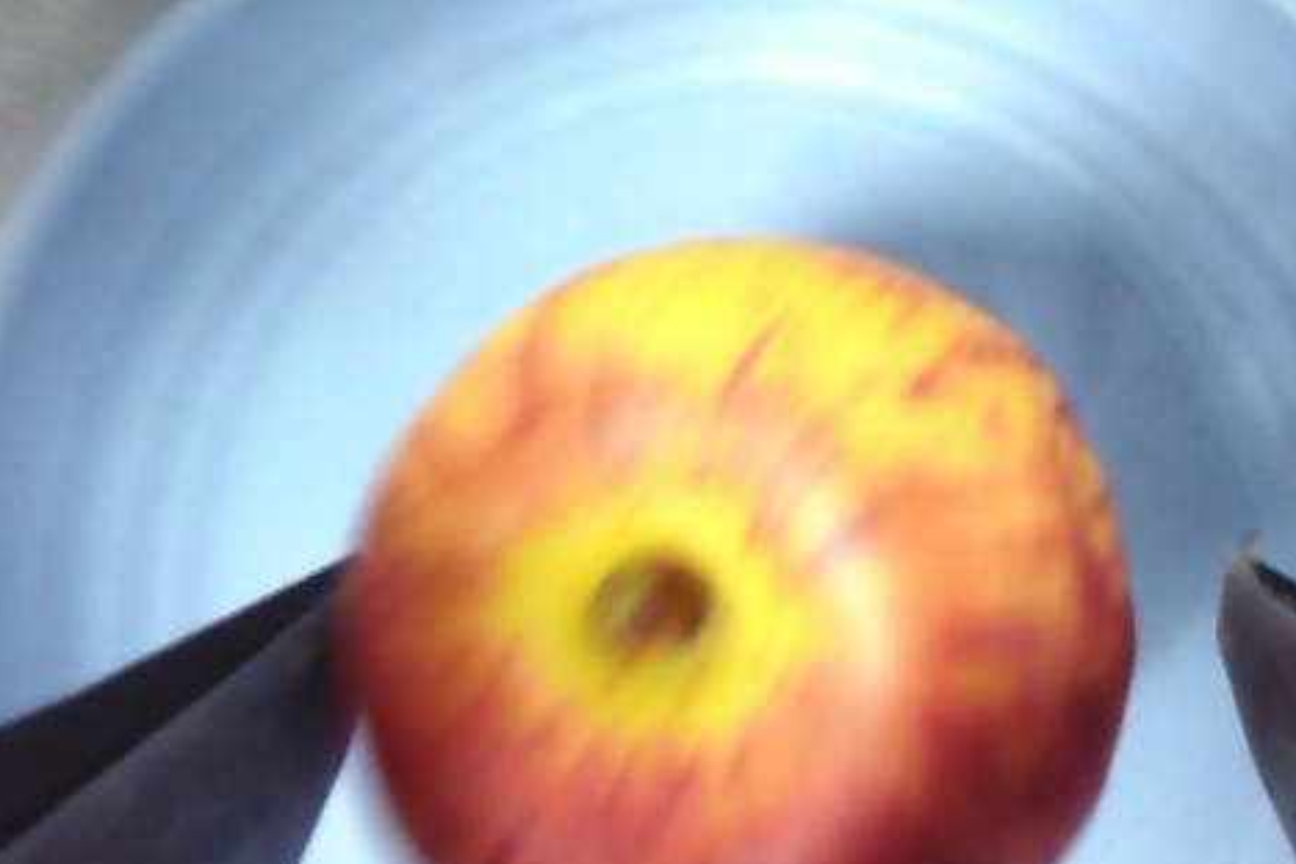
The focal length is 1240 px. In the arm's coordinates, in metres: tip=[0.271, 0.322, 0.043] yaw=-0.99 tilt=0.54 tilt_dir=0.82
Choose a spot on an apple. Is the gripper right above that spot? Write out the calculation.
Apple: pixel (738, 621)
Where the gripper would land: (810, 588)
Offset right in the picture: about 0.000 m
Offset up in the picture: about -0.001 m
Picture right, in the arm's axes = (cos(yaw), sin(yaw)) = (cos(-0.99), sin(-0.99)) = (0.549, -0.836)
Picture up, in the arm's axes = (-sin(yaw), cos(yaw)) = (0.836, 0.549)
Move = offset right * picture right + offset up * picture up = 0.000 * (0.549, -0.836) + (-0.001) * (0.836, 0.549) = (-0.001, -0.001) m
New position = tip + move = (0.271, 0.322) + (-0.001, -0.001) = (0.270, 0.321) m
Distance to move = sqrt((-0.001)^2 + (-0.001)^2) = 0.001 m
Lined up (within 0.02 m)? 0.001 < 0.02, so yes
